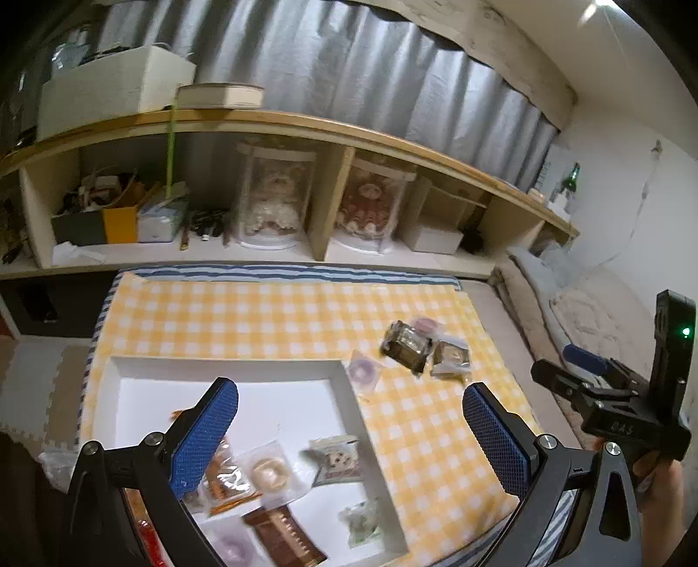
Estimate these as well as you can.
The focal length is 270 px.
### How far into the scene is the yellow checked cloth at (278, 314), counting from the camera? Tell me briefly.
The yellow checked cloth at (278, 314) sits 42.9 cm from the camera.

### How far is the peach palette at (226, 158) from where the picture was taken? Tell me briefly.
I'd need a view that shows the peach palette, and this one doesn't.

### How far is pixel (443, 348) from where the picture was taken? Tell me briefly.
Along the camera's viewing axis, pixel (443, 348) is 45.6 cm out.

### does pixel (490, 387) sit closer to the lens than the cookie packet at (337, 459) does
No

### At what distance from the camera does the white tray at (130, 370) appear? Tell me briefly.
In this image, the depth of the white tray at (130, 370) is roughly 24.8 cm.

